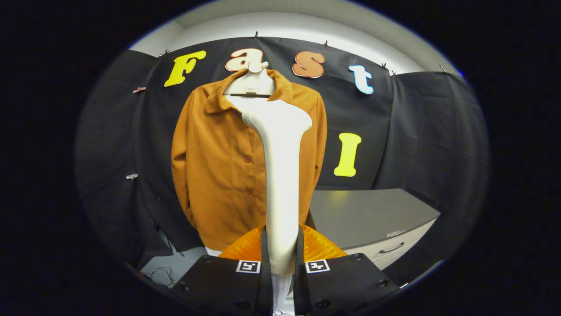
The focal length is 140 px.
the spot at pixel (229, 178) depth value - 14.4 in
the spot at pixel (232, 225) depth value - 14.9 in
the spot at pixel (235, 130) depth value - 13.5 in
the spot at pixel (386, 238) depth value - 9.4 in
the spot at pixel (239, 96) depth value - 13.4 in
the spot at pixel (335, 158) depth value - 34.0 in
